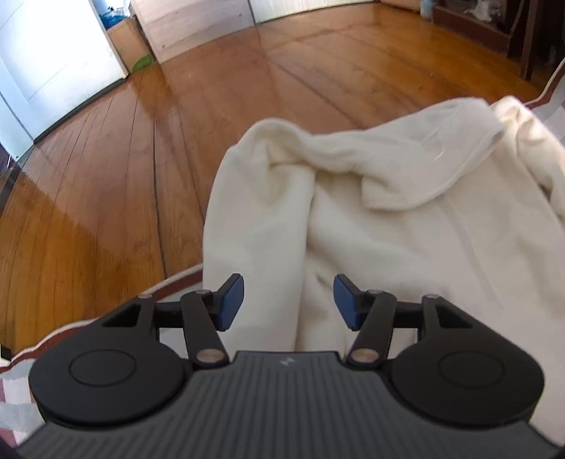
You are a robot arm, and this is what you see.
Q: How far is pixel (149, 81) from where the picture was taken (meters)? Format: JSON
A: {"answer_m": 0.652}
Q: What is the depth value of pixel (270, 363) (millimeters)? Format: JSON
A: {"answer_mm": 59}
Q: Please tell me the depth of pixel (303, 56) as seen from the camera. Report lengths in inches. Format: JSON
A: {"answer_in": 20.1}
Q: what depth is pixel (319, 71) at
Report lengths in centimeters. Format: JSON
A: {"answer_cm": 45.5}
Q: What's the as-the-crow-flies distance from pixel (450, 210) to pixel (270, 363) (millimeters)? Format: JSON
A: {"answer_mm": 268}
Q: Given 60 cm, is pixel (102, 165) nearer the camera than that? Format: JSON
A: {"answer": true}
